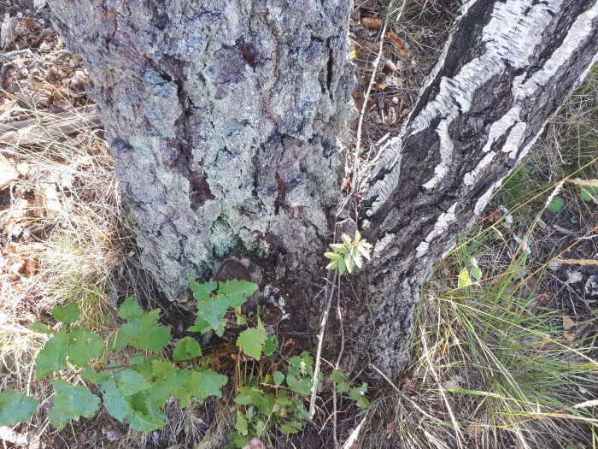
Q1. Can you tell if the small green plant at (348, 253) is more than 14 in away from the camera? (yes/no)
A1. Yes

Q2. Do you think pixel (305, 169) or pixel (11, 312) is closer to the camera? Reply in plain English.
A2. Pixel (305, 169) is nearer the lens.

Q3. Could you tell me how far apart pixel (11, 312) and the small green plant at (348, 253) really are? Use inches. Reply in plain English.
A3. That's roughly 20.1 in.

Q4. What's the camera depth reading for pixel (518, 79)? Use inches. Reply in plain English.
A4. Close to 21.2 in.

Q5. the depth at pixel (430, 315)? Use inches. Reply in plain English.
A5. It's 33.9 in away.

